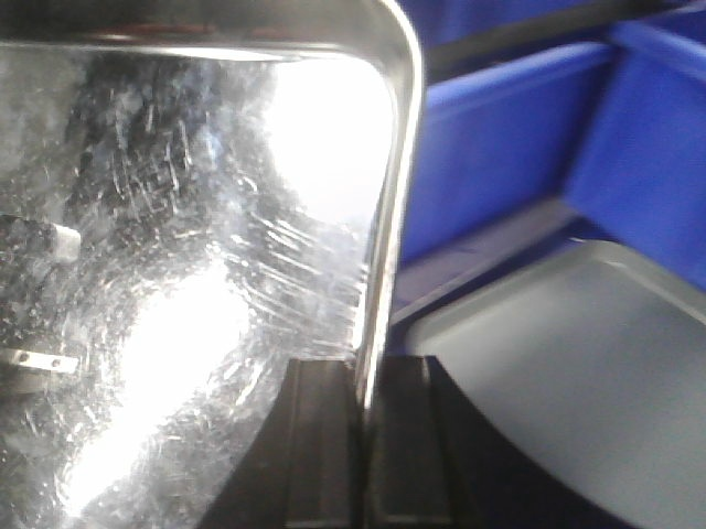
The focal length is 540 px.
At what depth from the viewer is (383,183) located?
14.2cm

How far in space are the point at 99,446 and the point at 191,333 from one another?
0.133 ft

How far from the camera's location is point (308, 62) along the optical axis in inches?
6.43

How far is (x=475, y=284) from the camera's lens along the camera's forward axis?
1.502ft

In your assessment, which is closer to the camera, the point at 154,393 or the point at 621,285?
the point at 154,393

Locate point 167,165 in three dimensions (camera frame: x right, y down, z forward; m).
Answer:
(-0.059, -0.025, 0.174)

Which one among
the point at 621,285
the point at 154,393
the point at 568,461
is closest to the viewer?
the point at 154,393

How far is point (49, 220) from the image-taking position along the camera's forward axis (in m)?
0.18

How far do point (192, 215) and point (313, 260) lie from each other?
0.144 ft

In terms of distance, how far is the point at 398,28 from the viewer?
133 millimetres

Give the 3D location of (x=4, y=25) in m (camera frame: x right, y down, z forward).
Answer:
(-0.117, -0.074, 0.185)

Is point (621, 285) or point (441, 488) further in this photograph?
point (621, 285)

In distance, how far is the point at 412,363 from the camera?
104 millimetres

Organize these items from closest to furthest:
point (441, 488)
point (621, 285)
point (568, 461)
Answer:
1. point (441, 488)
2. point (568, 461)
3. point (621, 285)

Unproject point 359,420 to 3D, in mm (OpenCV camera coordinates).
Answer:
(1, 30, 93)

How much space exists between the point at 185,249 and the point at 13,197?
0.07 m

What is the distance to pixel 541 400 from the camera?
38.7 cm

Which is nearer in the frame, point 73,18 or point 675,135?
point 73,18

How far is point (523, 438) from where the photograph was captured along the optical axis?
0.38 m

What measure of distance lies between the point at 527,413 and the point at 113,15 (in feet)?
1.11

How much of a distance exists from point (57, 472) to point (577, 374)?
1.139ft

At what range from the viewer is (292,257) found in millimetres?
152

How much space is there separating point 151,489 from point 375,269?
3.36 inches
